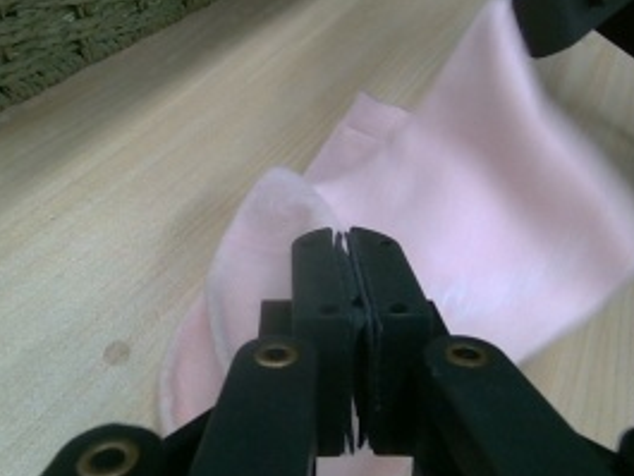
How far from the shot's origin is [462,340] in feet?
0.24

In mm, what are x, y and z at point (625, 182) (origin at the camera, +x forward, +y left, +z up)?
(277, -161, 29)

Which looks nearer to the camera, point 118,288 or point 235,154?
point 118,288

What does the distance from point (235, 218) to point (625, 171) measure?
22.7cm

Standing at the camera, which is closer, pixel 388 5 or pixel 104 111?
pixel 104 111

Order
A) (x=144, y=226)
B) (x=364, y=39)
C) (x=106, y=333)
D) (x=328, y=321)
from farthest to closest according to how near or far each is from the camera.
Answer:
(x=364, y=39) > (x=144, y=226) > (x=106, y=333) > (x=328, y=321)

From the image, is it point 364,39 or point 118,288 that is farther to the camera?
point 364,39

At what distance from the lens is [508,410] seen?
0.199 ft

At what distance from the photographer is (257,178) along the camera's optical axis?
17.8 centimetres

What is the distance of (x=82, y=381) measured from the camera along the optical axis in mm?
121

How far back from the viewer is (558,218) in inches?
5.48

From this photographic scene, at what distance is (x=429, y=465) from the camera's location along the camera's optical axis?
71mm

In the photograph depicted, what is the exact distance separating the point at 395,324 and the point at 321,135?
13.8cm

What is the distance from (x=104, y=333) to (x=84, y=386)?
0.55 inches

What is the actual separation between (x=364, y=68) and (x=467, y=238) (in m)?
0.12

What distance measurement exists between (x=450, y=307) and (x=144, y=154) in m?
0.10

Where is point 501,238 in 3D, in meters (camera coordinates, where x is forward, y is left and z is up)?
(0.148, -0.051, 0.000)

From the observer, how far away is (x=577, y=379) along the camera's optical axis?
0.612 feet

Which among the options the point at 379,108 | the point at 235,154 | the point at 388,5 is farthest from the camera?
the point at 388,5

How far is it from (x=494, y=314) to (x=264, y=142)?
99 mm

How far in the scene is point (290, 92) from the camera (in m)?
0.21

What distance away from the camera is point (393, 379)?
0.253 feet

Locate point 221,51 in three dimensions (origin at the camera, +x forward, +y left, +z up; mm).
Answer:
(206, 38, 75)
